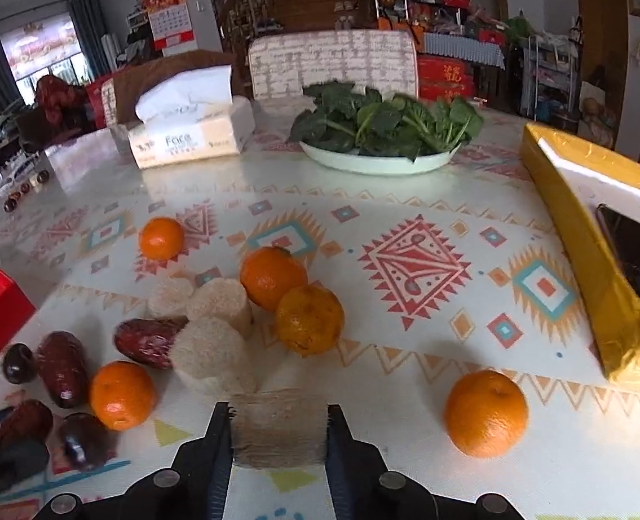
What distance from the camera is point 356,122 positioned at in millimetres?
319

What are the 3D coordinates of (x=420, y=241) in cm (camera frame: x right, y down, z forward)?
(6.9, -1.4, 23.3)

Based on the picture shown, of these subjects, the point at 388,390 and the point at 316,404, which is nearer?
the point at 316,404

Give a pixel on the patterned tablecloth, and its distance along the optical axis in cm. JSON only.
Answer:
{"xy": [415, 295], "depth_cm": 19.4}

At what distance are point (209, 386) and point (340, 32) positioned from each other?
0.86 metres

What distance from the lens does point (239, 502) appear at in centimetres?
11.1

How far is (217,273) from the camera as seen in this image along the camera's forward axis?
0.22 metres

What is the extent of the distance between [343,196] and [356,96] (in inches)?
4.73

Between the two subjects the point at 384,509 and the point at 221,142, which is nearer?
the point at 384,509

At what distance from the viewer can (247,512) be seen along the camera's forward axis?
0.352 feet

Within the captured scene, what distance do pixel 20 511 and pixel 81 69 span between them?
7336 mm

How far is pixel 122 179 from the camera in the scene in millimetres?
393

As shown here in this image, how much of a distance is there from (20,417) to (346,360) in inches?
6.47

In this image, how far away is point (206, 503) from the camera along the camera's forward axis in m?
0.06

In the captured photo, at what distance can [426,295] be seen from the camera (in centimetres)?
19.4

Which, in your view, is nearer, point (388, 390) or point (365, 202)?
point (388, 390)

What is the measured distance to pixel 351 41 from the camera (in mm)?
721

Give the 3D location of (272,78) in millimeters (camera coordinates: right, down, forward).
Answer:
(-103, -466, 786)
